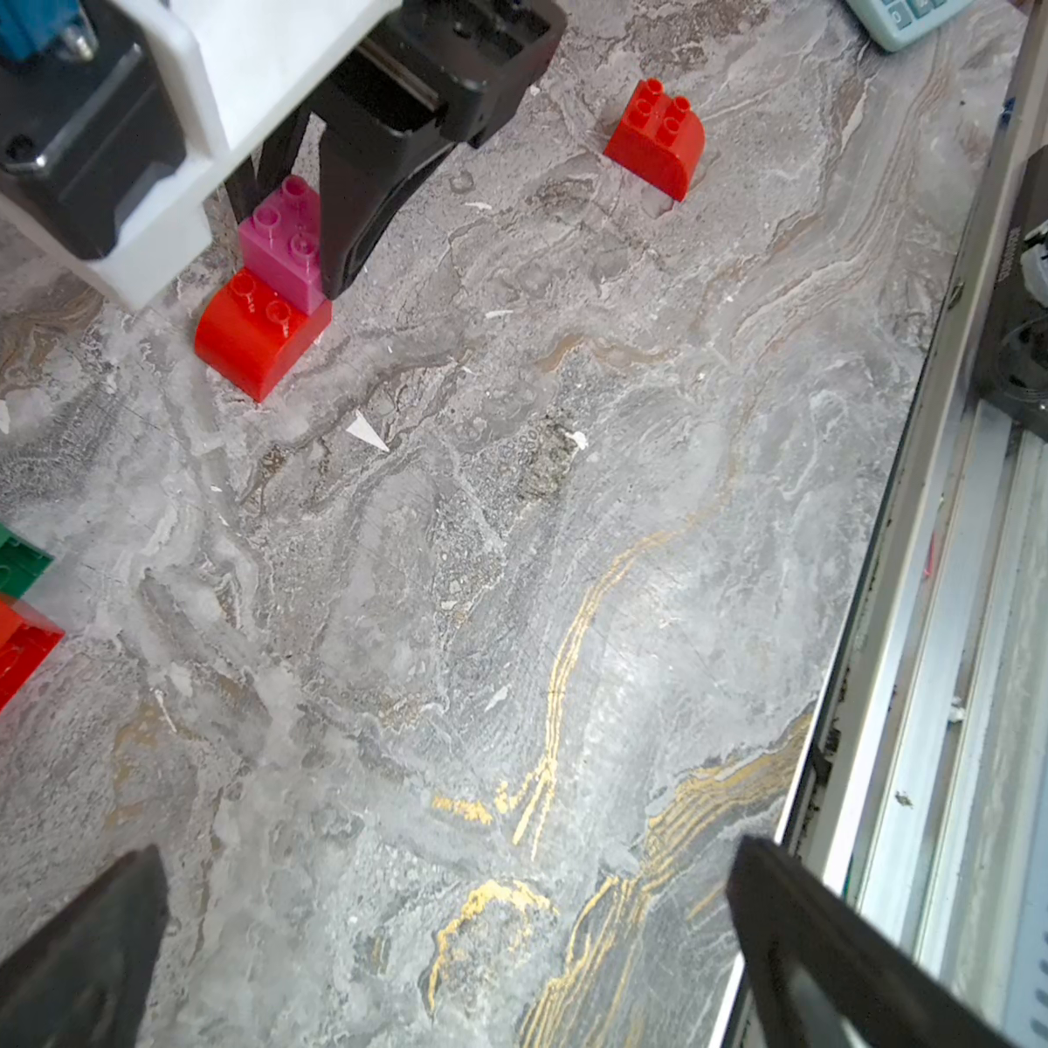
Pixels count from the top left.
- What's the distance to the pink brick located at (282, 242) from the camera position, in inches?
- 7.9 inches
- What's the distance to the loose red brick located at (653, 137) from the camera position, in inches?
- 11.3 inches
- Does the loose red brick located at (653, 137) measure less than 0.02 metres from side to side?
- Nope
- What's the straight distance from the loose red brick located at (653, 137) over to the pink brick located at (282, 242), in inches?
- 7.9 inches
